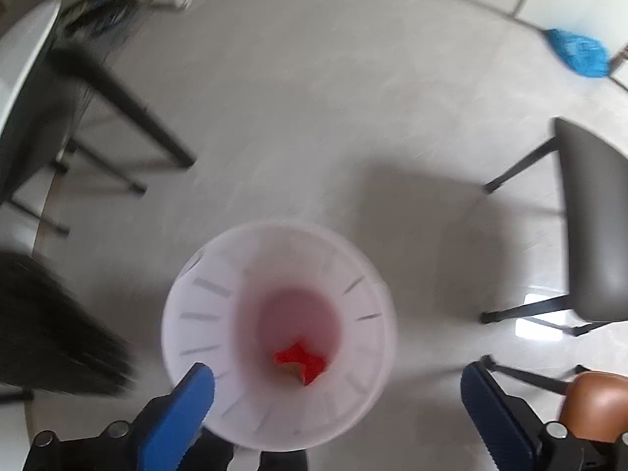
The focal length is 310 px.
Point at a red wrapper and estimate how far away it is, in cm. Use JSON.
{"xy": [300, 359], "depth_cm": 46.1}
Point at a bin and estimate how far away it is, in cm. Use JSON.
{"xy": [219, 312], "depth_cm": 41.2}
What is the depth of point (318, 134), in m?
0.911
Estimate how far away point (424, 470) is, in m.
0.780
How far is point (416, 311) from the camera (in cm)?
83.9
